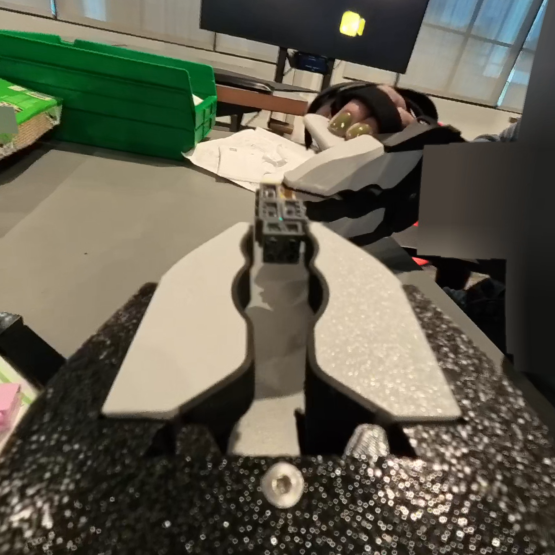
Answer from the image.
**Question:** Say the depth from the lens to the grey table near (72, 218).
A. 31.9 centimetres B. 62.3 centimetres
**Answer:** A.

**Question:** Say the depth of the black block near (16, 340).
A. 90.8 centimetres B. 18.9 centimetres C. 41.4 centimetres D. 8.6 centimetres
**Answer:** B.

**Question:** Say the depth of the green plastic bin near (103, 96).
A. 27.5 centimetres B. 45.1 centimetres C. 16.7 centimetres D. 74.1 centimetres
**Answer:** B.

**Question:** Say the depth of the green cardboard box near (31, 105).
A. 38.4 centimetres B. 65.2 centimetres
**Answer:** A.

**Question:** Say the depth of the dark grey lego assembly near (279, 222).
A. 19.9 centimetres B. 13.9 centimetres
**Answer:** B.

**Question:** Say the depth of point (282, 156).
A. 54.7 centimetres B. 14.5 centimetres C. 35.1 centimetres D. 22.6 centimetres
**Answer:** A.

